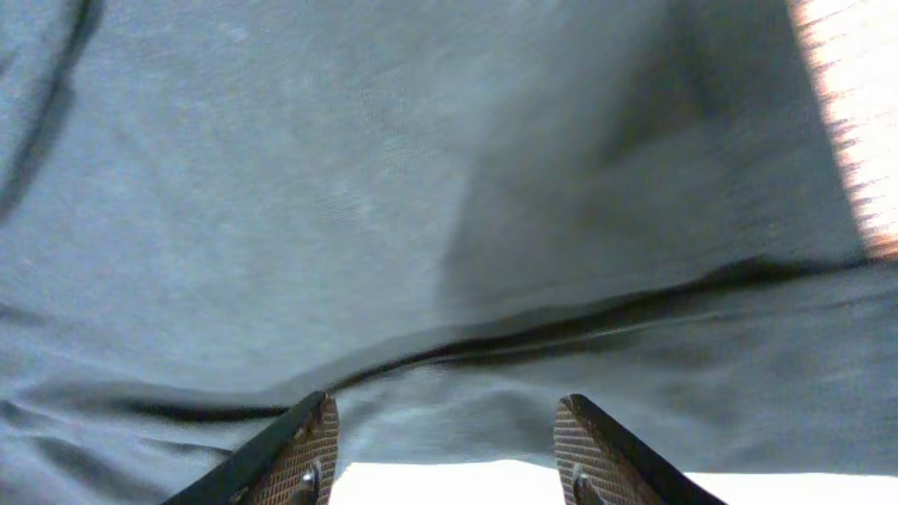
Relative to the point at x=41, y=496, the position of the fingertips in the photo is higher.
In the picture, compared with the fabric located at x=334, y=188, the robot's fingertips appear lower.
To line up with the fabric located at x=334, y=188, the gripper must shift left.
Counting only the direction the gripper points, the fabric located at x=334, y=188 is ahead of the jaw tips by 8 centimeters.
